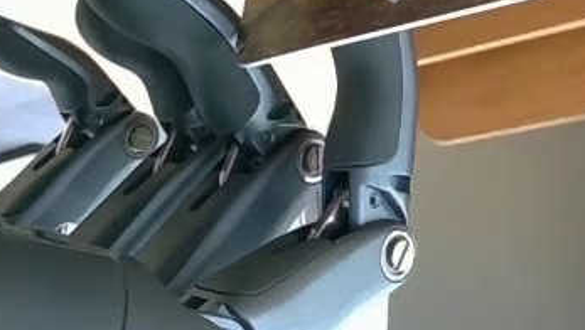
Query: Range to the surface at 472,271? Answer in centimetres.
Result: 34.3
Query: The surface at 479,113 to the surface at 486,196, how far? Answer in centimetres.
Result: 12.8
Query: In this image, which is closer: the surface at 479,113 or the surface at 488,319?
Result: surface at 479,113
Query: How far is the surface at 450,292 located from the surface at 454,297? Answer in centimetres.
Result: 0.3
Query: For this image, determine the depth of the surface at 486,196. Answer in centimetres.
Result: 35.5
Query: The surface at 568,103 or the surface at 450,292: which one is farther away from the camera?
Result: surface at 450,292
